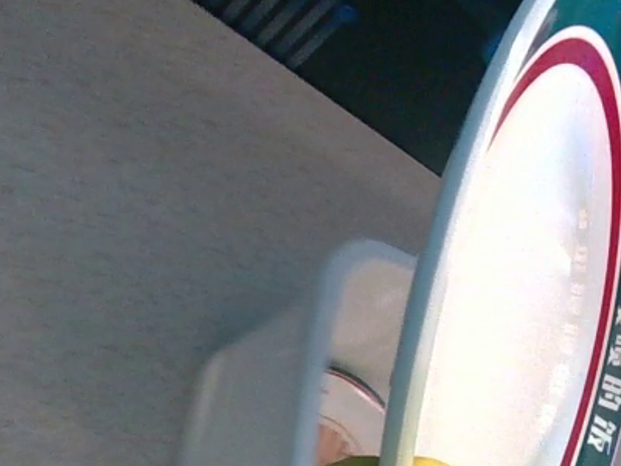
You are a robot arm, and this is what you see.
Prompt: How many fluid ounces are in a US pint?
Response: There are 16 US fluid ounces in a US pint.

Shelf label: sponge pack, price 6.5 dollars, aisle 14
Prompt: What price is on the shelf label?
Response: 6.5 dollars

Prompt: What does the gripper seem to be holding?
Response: The edge of a white plate-like object

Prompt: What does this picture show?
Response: It shows a close-up of a white plate-like object with red and green edging, in front of a pale container on a grey surface.

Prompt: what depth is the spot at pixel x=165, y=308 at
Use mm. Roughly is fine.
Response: Its depth is about 440 millimetres.

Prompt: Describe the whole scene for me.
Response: A white plate-like object with a red band and a green border carrying white characters fills the right side, close to the camera. Behind it is a pale container with a round, red-edged item inside, standing on a grey surface. The top of the view is a dark area with some faint stripes.

